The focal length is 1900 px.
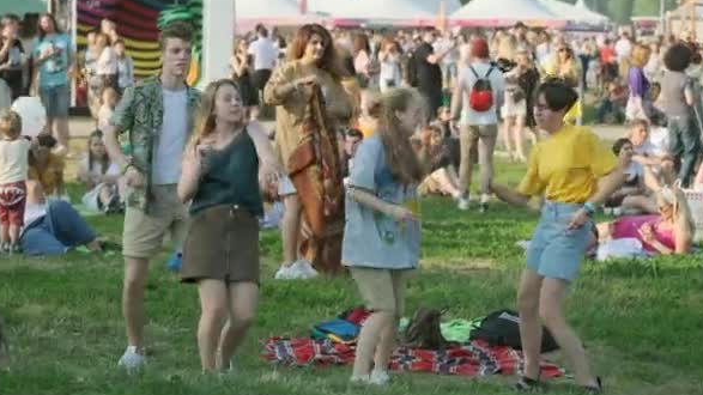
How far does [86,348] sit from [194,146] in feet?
7.16

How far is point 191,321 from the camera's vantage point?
11580 mm

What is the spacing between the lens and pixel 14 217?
577 inches

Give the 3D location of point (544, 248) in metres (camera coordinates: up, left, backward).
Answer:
(-0.24, -0.92, -9.00)

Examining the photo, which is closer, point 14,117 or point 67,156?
point 14,117

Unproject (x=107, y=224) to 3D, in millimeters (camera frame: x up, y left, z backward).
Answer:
(-247, 2241, -17394)

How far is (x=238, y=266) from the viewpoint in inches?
346

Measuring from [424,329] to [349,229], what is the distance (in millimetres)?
1593

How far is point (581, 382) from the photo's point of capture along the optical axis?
9.25 metres

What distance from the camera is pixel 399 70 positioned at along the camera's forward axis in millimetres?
36310

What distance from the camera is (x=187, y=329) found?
11322 mm

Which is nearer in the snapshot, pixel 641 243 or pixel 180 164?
pixel 180 164

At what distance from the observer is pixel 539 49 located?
119ft

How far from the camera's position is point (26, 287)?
1275 cm

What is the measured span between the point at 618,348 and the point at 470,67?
896 centimetres

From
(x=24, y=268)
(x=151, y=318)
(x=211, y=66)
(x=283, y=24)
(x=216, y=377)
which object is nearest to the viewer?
(x=216, y=377)

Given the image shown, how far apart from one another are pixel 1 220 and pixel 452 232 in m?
4.41

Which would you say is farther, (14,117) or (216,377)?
(14,117)

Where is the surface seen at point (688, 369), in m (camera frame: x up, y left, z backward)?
(-0.97, -1.90, -10.69)

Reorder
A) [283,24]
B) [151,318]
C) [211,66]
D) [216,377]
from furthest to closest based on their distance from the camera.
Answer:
[283,24]
[211,66]
[151,318]
[216,377]

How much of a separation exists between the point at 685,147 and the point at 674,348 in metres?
10.7

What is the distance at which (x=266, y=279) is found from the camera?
44.0 feet

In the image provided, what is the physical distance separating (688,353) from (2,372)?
4.17 meters
